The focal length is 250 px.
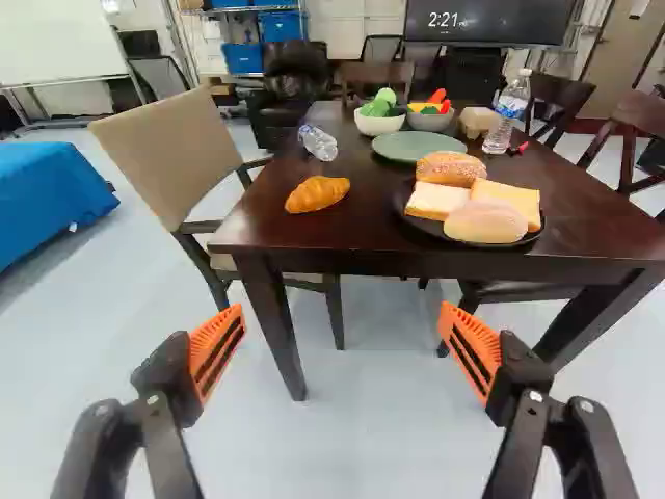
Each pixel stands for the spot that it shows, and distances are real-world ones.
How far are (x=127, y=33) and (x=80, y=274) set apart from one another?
3663 millimetres

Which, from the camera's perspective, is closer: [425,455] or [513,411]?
[513,411]

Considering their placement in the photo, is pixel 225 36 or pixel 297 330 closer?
pixel 297 330

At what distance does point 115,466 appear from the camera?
9.4cm

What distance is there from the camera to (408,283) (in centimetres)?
126.4

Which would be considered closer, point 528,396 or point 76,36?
point 528,396

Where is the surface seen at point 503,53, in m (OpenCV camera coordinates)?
(1.805, -2.300, 2.721)

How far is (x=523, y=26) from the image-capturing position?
2.48 metres

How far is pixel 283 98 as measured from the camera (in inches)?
106.26

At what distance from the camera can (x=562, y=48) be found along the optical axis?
10.400 feet

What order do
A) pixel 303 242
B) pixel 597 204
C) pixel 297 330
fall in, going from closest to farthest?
pixel 303 242, pixel 597 204, pixel 297 330

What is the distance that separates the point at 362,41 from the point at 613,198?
3997 mm

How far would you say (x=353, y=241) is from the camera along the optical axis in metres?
0.38

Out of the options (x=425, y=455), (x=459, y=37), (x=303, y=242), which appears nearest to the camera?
(x=303, y=242)

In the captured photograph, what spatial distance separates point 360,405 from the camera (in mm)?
836

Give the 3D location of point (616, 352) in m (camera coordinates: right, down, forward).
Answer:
(1.114, 0.385, 0.969)

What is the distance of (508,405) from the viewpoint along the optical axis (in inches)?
4.30

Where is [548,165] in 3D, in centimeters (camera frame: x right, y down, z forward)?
(51.0, -23.0, 60.7)

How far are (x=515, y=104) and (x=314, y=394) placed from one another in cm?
103.1

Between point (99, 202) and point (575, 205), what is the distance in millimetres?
2421

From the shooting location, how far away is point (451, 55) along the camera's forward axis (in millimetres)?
2729

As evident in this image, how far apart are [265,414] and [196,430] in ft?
0.72

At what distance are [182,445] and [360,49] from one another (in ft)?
14.46
